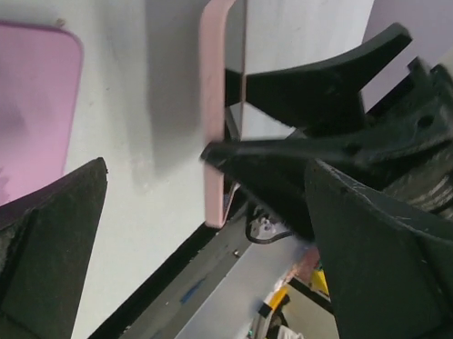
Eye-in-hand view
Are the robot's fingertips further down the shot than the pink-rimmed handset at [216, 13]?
yes
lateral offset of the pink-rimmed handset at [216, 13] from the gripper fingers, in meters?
right 0.006
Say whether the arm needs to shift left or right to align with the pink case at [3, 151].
left
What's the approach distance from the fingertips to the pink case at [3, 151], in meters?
0.005
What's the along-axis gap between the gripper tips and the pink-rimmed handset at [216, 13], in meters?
0.065
